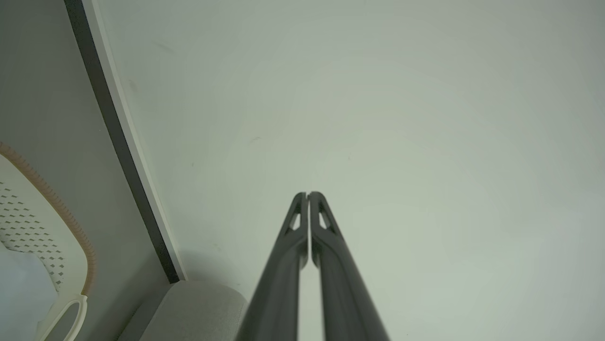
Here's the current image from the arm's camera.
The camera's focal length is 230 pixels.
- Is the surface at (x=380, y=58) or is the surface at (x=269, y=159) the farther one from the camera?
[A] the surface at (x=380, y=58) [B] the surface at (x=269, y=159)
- B
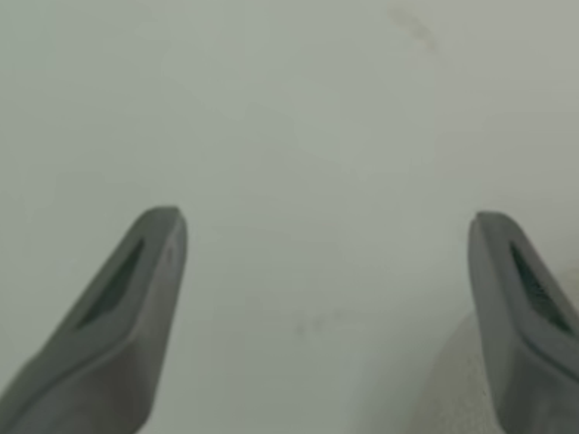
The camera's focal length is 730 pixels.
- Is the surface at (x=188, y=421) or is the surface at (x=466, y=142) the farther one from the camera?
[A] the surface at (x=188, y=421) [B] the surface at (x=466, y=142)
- A
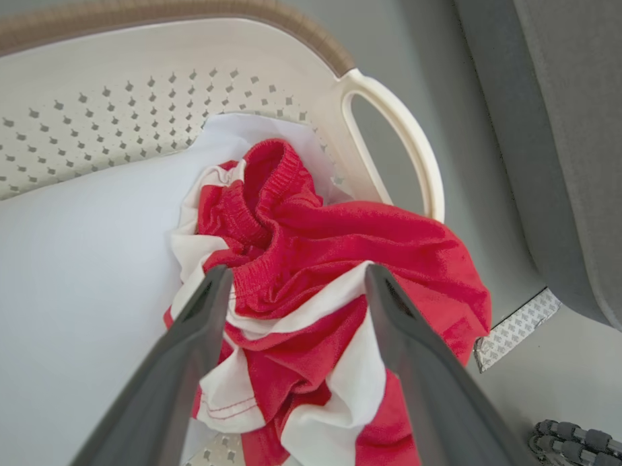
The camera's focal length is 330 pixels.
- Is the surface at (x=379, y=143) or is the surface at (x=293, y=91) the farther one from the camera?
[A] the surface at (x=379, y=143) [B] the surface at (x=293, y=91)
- A
